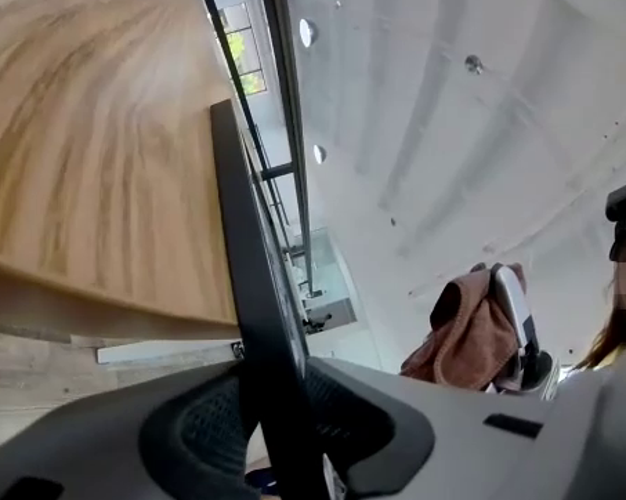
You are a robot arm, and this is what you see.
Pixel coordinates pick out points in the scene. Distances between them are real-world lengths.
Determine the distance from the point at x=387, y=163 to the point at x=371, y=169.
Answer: 31.4 in
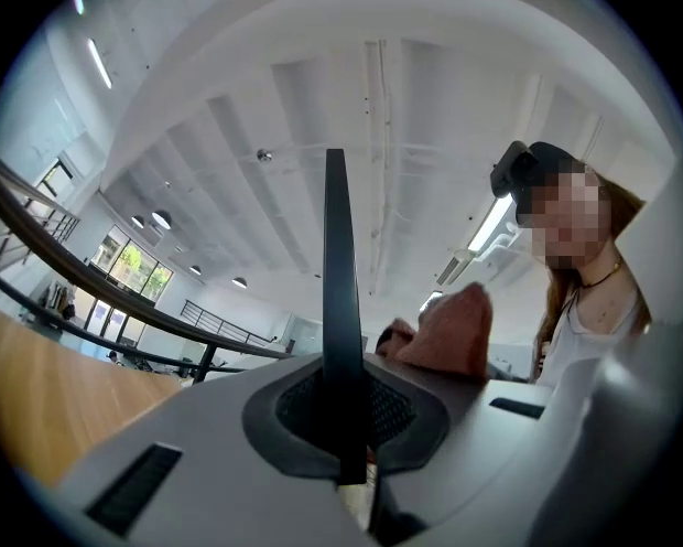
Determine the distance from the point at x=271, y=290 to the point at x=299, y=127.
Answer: 220.2 in
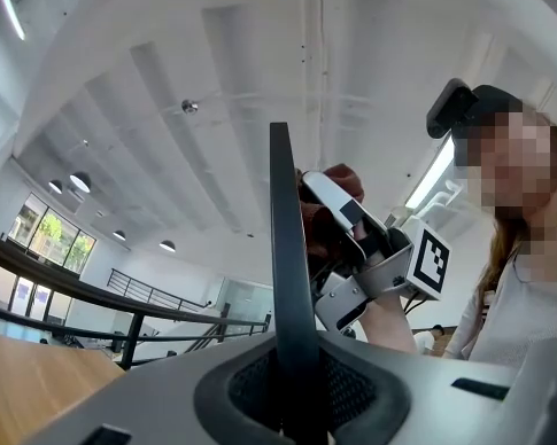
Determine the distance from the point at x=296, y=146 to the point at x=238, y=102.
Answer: 44.3 in
